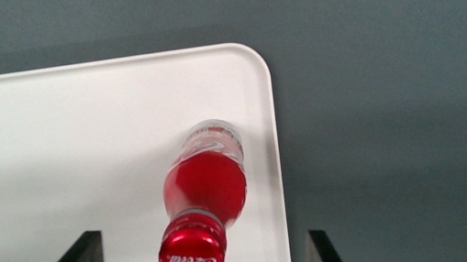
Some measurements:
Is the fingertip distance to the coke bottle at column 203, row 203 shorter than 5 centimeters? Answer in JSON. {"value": true}
